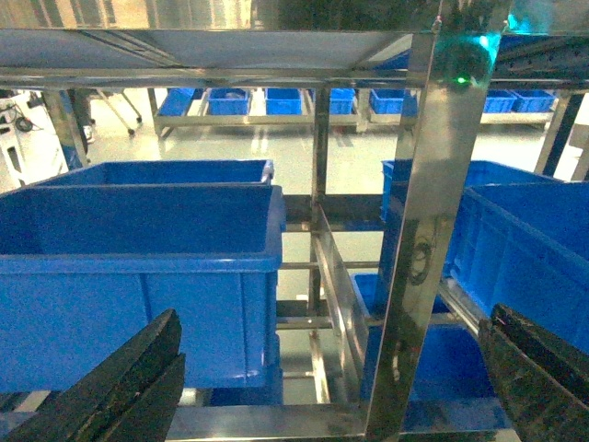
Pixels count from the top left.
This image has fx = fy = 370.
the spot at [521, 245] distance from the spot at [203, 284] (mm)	390
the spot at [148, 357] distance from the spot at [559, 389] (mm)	86
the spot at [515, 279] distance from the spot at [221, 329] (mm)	379
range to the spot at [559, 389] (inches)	3.0
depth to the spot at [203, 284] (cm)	38.1
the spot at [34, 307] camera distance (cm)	38.4
